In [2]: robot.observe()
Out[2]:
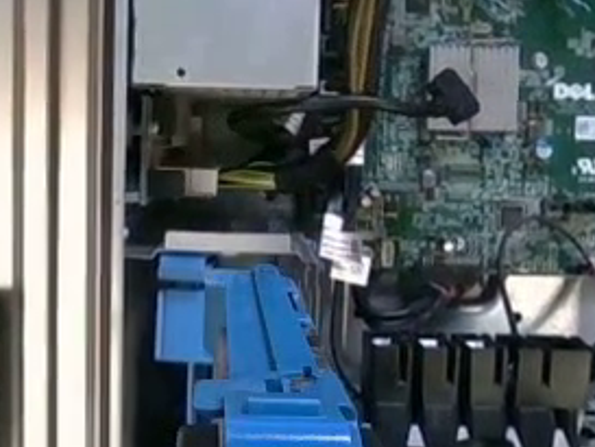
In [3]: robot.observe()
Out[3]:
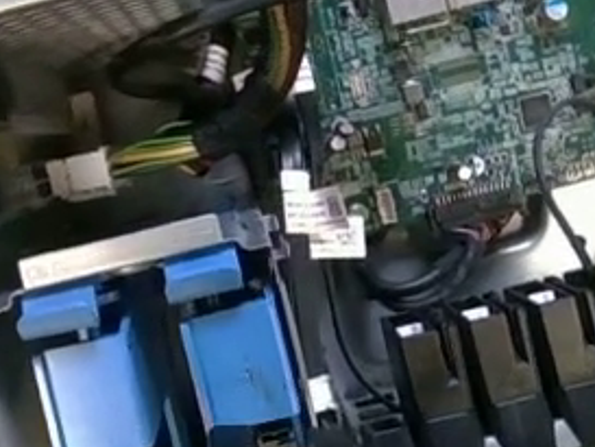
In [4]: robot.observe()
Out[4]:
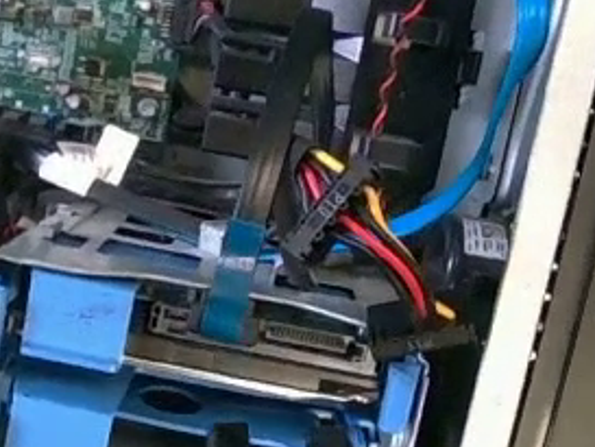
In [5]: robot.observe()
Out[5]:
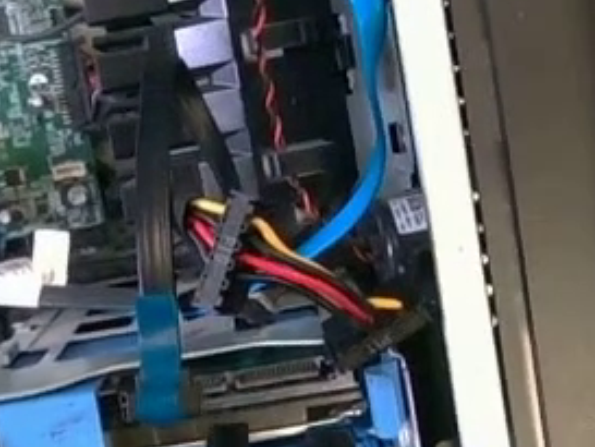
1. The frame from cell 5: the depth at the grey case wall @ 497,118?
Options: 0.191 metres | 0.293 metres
0.191 metres
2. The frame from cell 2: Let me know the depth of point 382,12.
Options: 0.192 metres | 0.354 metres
0.354 metres
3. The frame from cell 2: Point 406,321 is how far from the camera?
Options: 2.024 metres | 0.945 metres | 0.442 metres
0.442 metres
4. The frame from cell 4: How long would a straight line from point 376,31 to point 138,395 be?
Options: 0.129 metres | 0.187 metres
0.129 metres
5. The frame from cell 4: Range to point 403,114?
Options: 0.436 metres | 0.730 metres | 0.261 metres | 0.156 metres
0.261 metres
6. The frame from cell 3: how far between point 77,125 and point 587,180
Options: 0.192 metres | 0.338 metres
0.192 metres
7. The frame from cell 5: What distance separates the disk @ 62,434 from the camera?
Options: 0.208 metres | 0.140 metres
0.208 metres
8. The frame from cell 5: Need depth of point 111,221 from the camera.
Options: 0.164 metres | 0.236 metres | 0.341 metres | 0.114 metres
0.341 metres
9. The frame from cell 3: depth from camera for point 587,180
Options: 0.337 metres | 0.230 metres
0.337 metres
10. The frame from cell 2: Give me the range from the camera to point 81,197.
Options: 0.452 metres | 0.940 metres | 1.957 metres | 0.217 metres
0.452 metres
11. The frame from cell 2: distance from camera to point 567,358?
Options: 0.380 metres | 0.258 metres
0.380 metres
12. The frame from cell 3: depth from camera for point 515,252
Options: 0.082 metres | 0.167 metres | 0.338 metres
0.338 metres
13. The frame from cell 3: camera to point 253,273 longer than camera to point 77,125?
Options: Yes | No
No
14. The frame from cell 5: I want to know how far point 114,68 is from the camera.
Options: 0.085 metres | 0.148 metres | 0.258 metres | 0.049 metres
0.258 metres
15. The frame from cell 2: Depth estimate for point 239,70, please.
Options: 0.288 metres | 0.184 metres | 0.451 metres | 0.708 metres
0.288 metres
